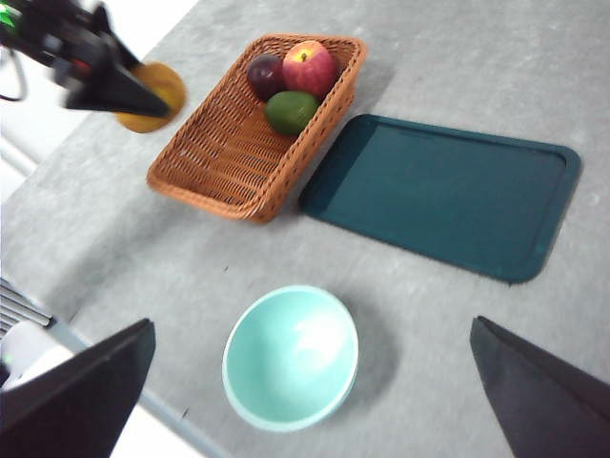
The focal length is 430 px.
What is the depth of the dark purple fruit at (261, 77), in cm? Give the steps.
True size ≈ 5.3 cm
Edges: (251, 86), (282, 63)
Size in the image = √((282 − 251)² + (86 − 63)²) = 39 px
Depth = focal length × true size / size in the image = 430 × 5.3 / 39 = 58.4 cm
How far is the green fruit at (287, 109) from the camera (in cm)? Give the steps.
True size ≈ 5.7 cm
Edges: (274, 130), (301, 91)
Size in the image = √((301 − 274)² + (130 − 91)²) = 47 px
Depth = focal length × true size / size in the image = 430 × 5.7 / 47 = 52.1 cm
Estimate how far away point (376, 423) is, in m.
0.362
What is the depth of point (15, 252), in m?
0.645
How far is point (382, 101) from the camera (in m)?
0.565
